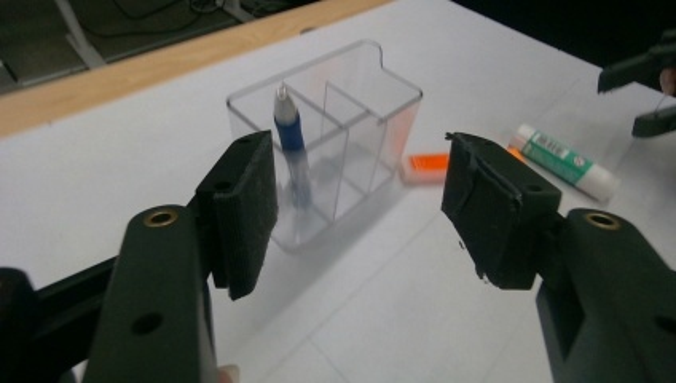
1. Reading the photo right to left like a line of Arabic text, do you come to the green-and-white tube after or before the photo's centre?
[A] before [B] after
A
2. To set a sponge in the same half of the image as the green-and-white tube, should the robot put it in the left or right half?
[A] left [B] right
B
